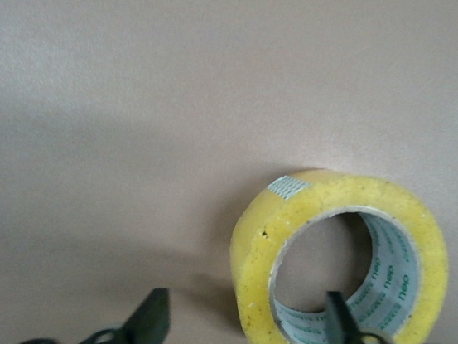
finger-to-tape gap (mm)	84
